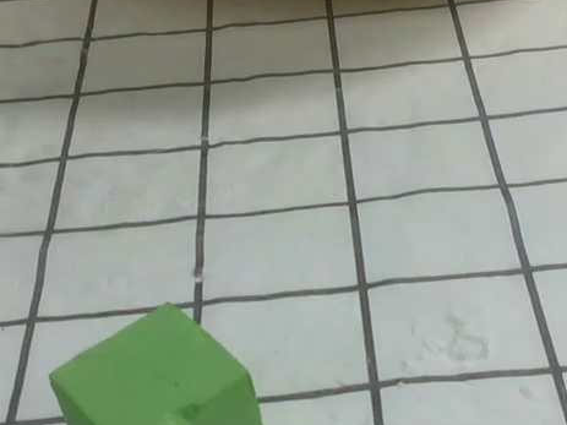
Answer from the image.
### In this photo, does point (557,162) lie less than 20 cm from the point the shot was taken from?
No

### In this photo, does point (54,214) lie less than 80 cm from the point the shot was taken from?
Yes

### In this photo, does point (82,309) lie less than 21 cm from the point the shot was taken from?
No

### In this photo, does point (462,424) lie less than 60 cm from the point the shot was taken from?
Yes

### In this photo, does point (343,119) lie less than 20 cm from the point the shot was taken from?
No

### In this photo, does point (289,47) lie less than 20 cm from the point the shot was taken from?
No

